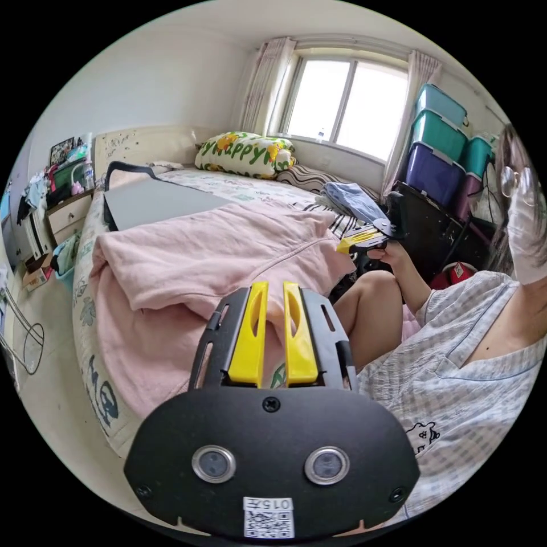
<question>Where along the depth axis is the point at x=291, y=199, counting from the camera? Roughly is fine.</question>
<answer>841 mm</answer>
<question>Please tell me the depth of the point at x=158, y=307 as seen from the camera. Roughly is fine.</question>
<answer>137 mm</answer>
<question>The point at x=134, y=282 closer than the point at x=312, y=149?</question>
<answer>yes</answer>
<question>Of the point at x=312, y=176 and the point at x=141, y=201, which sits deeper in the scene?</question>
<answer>the point at x=312, y=176</answer>
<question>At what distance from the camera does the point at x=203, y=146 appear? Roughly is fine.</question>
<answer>1292 mm</answer>
